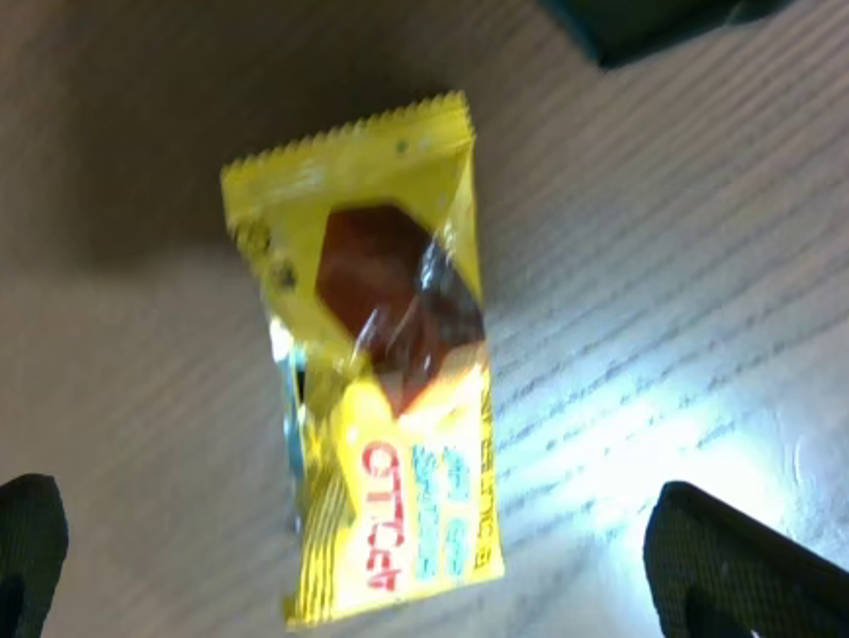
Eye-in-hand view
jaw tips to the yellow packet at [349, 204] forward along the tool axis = 0.05 meters.
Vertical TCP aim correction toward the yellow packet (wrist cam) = Up.
